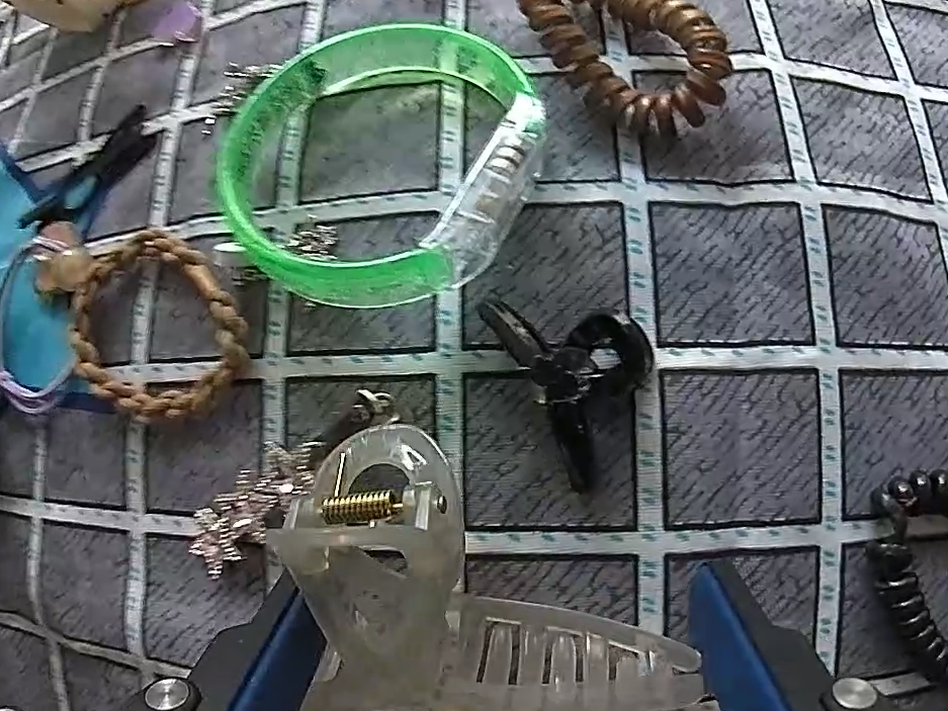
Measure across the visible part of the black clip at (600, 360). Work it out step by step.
Physical size ≈ 2.4 cm
Edge pixels: (539, 394), (646, 336)
Size in pixels = √((646 − 539)² + (394 − 336)²) = 122 px
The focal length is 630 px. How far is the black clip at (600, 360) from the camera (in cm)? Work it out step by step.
Distance = focal length × physical size ÷ size in pixels = 630 × 2.4 ÷ 122 = 12.4 cm
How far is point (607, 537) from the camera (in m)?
0.13
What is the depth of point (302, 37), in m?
0.15
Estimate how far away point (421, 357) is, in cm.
13.8
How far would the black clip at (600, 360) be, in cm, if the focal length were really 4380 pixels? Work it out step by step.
Distance = focal length × physical size ÷ size in pixels = 4380 × 2.4 ÷ 122 = 86.2 cm
